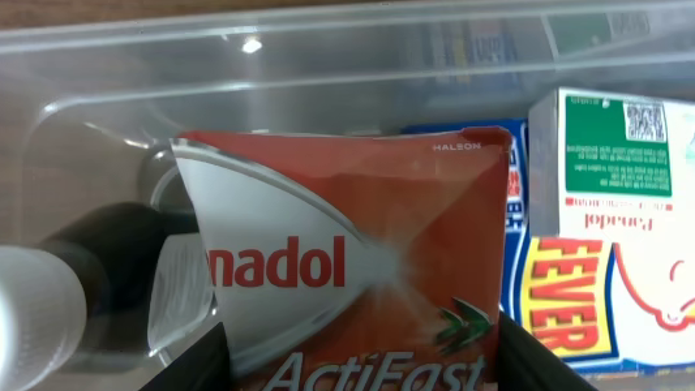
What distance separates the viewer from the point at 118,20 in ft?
0.65

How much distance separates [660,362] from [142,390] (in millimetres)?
182

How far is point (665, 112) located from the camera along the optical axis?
0.14 meters

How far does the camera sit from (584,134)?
0.453 ft

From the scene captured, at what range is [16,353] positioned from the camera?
0.259 feet

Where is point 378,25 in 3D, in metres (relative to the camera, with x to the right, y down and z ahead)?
(0.008, -0.041, 0.100)

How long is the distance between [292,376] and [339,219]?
2.8 cm

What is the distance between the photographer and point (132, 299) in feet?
0.38

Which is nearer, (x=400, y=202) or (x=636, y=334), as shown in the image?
(x=400, y=202)

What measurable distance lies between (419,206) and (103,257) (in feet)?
0.28

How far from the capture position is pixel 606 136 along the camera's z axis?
0.14 meters

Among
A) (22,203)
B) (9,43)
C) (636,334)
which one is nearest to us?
(9,43)

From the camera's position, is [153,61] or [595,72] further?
[595,72]

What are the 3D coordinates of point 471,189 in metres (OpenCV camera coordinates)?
(0.022, -0.001, 0.076)

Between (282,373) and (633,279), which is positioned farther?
(633,279)

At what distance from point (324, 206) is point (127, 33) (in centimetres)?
6.4

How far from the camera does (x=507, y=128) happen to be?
0.539 ft

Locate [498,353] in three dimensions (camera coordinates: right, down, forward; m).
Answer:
(0.029, 0.030, 0.080)

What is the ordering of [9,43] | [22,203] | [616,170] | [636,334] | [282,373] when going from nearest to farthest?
[282,373], [9,43], [616,170], [636,334], [22,203]

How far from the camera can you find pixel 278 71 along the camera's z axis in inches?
4.86

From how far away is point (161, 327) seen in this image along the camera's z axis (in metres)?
0.13

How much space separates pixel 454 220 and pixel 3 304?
8.3 centimetres
